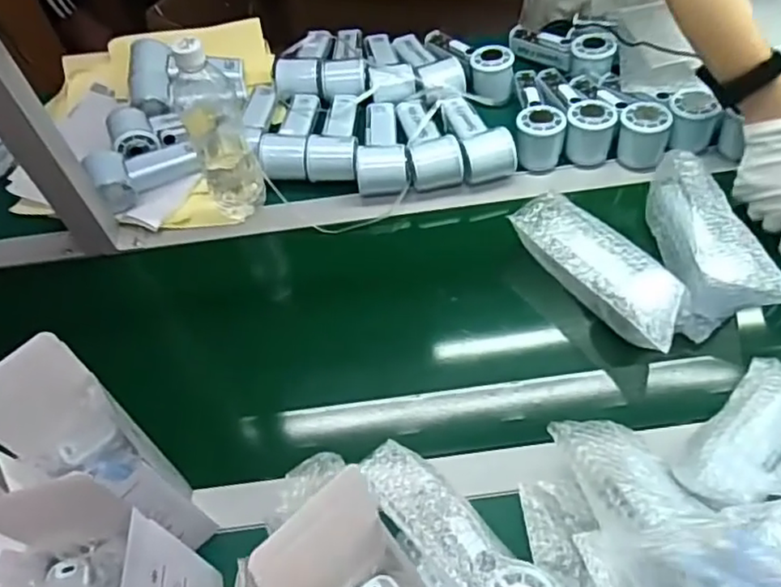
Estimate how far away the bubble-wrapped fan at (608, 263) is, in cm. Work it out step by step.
Edge pixels: (515, 212), (671, 345)
Physical size: about 21.6 cm
Size in pixels = sqrt((671 - 515)^2 + (345 - 212)^2) = 205 px
Focal length: about 640 px
Distance from the camera = focal length * physical size / size in pixels = 640 * 21.6 / 205 = 67.4 cm
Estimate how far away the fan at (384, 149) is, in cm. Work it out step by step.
Edge pixels: (378, 103), (383, 194)
Physical size: about 11.5 cm
Size in pixels = sqrt((383 - 378)^2 + (194 - 103)^2) = 91 px
Distance from the camera = focal length * physical size / size in pixels = 640 * 11.5 / 91 = 80.9 cm
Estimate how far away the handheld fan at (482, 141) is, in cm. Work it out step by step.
Edge pixels: (460, 98), (495, 180)
Physical size: about 11.2 cm
Size in pixels = sqrt((495 - 460)^2 + (180 - 98)^2) = 89 px
Distance from the camera = focal length * physical size / size in pixels = 640 * 11.2 / 89 = 80.5 cm
